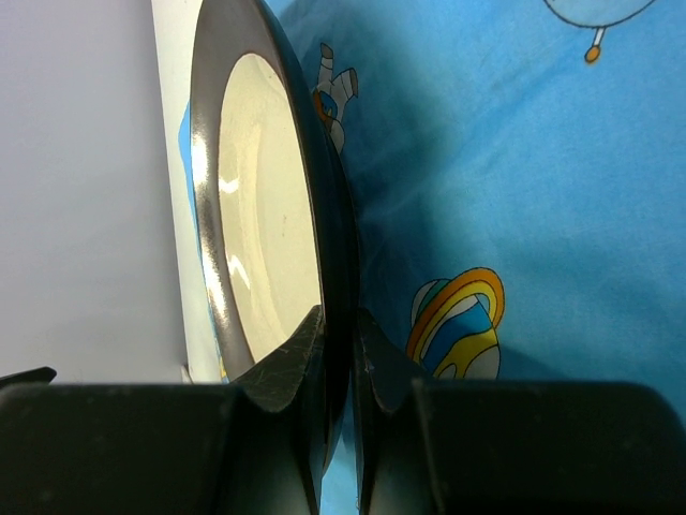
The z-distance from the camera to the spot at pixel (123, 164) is 59.2 cm.
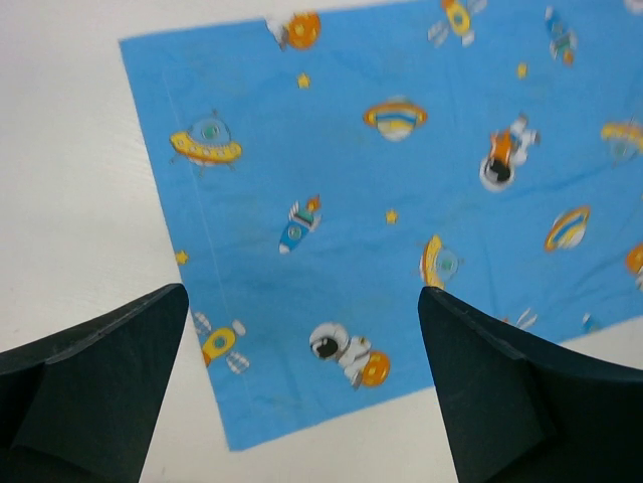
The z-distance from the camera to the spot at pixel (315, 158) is 33.9 cm.
